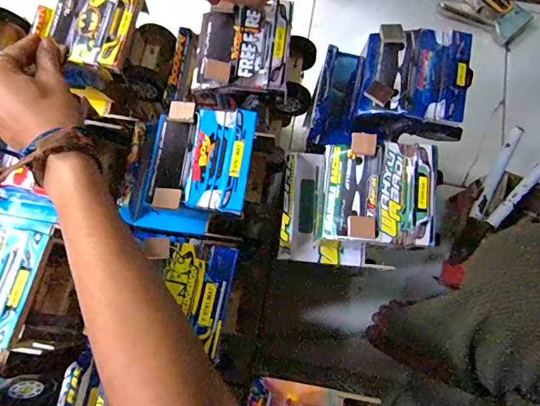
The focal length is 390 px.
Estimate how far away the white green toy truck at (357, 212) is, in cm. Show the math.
Edges: (283, 203), (436, 203)
Physical size: about 16.2 cm
Size in pixels = 436 - 283 = 153 px
Depth = focal length * physical size / size in pixels = 390 * 16.2 / 153 = 41.3 cm
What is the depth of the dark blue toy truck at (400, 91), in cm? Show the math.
Edges: (317, 84), (471, 84)
Physical size: about 17.5 cm
Size in pixels = 471 - 317 = 154 px
Depth = focal length * physical size / size in pixels = 390 * 17.5 / 154 = 44.3 cm
